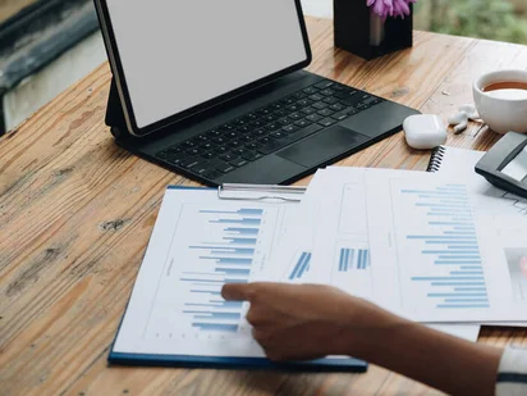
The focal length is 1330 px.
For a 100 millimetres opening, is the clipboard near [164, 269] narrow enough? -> No.
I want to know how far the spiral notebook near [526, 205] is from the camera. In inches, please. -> Approx. 57.0 inches.
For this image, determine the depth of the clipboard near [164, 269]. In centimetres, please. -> Approx. 134.0 centimetres.
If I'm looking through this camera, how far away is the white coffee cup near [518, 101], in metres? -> Approx. 1.557 metres.
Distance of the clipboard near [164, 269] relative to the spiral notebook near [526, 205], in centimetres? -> Approx. 39.6 centimetres.
